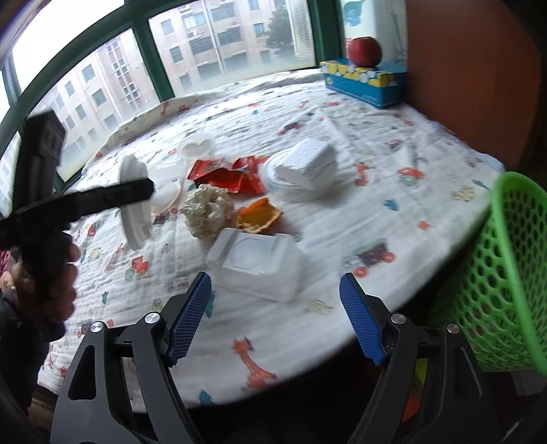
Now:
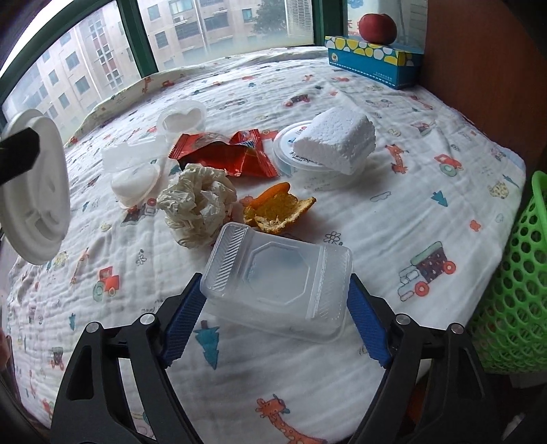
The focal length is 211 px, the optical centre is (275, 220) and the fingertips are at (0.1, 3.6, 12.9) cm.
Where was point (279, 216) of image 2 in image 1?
[259, 222]
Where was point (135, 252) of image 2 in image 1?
[161, 246]
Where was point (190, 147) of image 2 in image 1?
[203, 170]
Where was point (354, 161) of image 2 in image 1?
[314, 180]
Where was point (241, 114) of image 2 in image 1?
[244, 142]
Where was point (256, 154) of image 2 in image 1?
[249, 177]
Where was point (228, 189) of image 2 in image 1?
[228, 202]
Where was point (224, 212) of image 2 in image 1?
[223, 217]
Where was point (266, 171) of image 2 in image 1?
[256, 189]
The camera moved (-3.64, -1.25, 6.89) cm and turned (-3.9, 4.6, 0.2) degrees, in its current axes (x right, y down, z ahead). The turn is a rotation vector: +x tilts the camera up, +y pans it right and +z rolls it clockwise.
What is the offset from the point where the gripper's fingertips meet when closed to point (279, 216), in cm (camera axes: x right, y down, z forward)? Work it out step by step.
Same point in image 1: (259, 222)
Lens distortion: small
With the camera's turn undone = (259, 222) rotated by (3.9, -4.6, -0.2) degrees = (242, 208)
Shift in x = 242 - 279 = -37 px
Pixels from centre = 242 - 275 = -33 px
Depth = (focal length * move right - pixels from centre * move ahead) / shift = (211 * (-3.64) - (-33) * 6.89) / (-37) = (-768.04 - (-227.37)) / (-37) = -540.67 / (-37) = 14.6 cm
Right of the camera = (x - centre x) * depth / focal length = (279 - 275) * 14.6 / 211 = 0.3 cm
Down from the camera = (y - centre y) * depth / focal length = (216 - 220) * 14.6 / 211 = -0.3 cm
Offset = (right, down, depth) - fingertips = (0.3, -0.3, 14.6) - (0.1, 3.6, 12.9) = (0.2, -3.9, 1.7) cm
Between the fingers? no
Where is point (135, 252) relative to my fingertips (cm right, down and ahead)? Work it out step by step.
Same point in image 1: (161, 246)
Lens distortion: too large to triangulate
Depth: about 15.8 cm
Right of the camera: about -12.5 cm
Down from the camera: about 2.9 cm
Offset = (right, down, depth) - fingertips = (-12.5, 2.9, 15.8) - (0.1, 3.6, 12.9) = (-12.6, -0.7, 2.9) cm
Between the fingers? no
